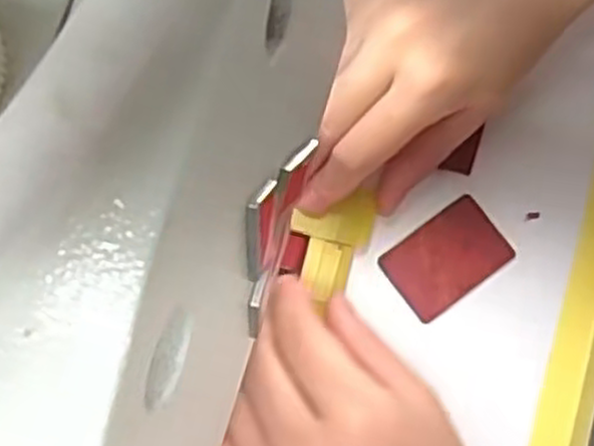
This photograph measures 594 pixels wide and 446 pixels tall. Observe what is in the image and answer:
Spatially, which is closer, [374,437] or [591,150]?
[374,437]

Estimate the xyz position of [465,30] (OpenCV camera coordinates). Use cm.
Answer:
(6.2, -7.1, 29.4)

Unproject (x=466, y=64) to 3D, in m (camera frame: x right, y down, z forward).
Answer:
(0.063, -0.059, 0.296)

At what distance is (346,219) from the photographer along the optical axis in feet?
1.12

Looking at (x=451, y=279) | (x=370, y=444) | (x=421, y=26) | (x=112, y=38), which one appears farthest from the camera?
(x=451, y=279)

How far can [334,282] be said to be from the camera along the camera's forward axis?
0.34 metres

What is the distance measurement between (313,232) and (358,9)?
3.73 inches

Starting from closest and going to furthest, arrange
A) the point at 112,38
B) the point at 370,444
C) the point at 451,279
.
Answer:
the point at 112,38, the point at 370,444, the point at 451,279

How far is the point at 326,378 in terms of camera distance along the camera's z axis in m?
0.26

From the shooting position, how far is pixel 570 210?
0.35 metres

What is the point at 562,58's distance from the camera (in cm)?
36.4

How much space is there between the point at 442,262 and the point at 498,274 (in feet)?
0.09

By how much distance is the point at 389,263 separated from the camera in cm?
34.8

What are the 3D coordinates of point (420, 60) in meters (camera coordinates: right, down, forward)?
(0.045, -0.059, 0.291)

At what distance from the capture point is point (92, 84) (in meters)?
0.08

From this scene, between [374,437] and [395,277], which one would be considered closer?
[374,437]

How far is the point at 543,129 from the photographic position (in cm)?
35.7

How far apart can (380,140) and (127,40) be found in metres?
0.23

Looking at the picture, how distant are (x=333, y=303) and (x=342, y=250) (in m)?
0.04

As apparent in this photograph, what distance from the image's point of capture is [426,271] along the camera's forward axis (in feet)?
1.13

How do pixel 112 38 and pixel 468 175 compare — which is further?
pixel 468 175

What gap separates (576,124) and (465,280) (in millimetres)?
90

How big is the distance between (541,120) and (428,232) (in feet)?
0.24
